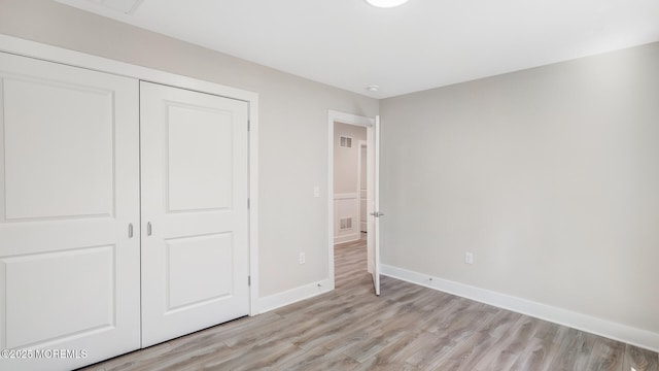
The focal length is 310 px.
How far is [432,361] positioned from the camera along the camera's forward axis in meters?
2.28

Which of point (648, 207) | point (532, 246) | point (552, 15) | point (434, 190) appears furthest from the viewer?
point (434, 190)

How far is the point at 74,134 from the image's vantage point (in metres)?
2.06

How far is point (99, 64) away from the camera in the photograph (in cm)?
213

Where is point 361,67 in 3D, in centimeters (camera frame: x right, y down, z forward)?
(32, -117, 307)

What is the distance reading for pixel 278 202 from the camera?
321 cm

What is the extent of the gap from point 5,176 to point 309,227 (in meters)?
2.43

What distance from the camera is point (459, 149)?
3572mm

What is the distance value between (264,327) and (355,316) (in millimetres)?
871

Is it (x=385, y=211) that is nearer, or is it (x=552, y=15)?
(x=552, y=15)

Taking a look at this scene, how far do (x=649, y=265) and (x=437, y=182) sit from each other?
1.92m

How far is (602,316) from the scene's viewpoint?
2686 mm

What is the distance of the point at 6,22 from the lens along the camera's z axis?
1.84m

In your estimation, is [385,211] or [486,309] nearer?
[486,309]

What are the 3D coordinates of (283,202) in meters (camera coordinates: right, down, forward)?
(-0.48, 0.18, 3.25)

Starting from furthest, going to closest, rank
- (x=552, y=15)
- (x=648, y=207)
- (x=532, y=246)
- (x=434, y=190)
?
(x=434, y=190) → (x=532, y=246) → (x=648, y=207) → (x=552, y=15)

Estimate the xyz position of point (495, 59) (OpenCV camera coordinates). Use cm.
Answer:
(151, -114, 281)

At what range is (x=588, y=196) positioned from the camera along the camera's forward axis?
275 cm

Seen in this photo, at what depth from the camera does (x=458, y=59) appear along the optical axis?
2828 millimetres

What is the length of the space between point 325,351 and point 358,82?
9.04 ft

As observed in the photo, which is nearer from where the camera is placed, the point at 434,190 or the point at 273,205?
the point at 273,205

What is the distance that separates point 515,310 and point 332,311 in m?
1.86

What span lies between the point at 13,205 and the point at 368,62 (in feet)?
9.26
